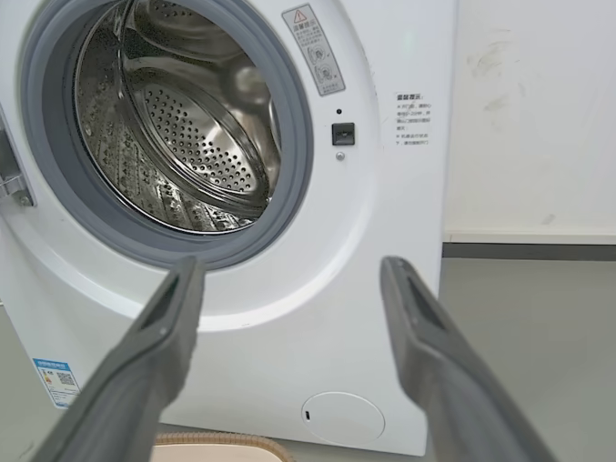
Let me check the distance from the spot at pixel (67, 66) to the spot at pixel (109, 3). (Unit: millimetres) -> About 114 mm apart.
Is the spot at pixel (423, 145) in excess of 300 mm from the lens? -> Yes.
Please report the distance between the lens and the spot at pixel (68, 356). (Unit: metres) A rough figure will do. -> Depth: 0.66 m.
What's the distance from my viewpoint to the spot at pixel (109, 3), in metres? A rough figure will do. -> 0.46 m, roughly.
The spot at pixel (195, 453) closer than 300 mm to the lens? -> No.
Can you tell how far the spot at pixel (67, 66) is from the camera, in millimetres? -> Approximately 527 mm.
